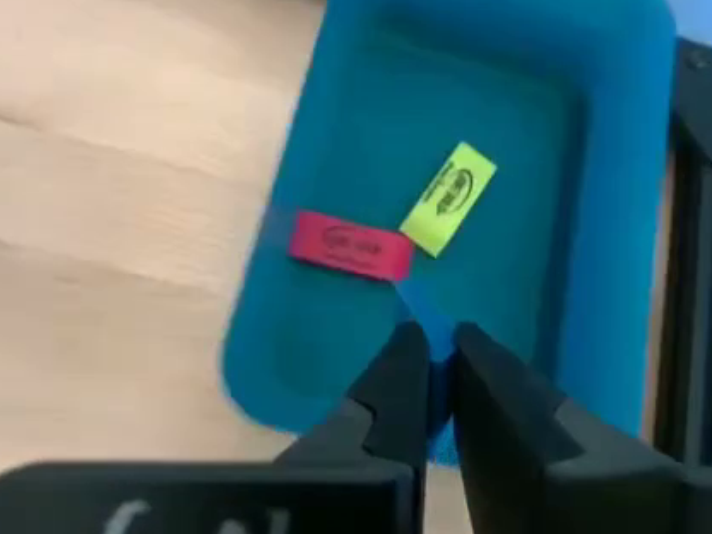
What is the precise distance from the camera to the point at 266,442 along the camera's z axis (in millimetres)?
213

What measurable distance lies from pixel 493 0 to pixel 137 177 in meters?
0.16

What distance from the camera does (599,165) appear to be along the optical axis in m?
0.23

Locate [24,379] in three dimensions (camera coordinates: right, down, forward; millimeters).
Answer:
(-121, 41, 207)

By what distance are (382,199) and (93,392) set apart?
0.14 meters

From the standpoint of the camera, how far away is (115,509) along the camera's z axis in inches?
1.39

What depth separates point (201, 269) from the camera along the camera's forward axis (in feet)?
0.74

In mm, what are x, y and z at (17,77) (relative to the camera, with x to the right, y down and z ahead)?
(-139, -78, 232)

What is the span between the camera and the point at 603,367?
0.614 ft

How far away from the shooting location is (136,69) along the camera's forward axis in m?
0.24

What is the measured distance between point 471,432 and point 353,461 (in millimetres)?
28

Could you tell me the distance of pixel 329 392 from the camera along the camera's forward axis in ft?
0.73

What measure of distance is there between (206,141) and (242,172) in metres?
0.02

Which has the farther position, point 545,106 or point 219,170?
point 545,106

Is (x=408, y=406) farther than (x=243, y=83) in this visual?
No

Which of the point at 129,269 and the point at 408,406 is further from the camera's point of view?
the point at 129,269

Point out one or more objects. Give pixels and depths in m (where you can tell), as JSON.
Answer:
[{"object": "blue eraser", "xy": [432, 329]}, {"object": "teal bin", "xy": [519, 96], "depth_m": 0.265}]

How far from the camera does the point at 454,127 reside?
0.842 feet
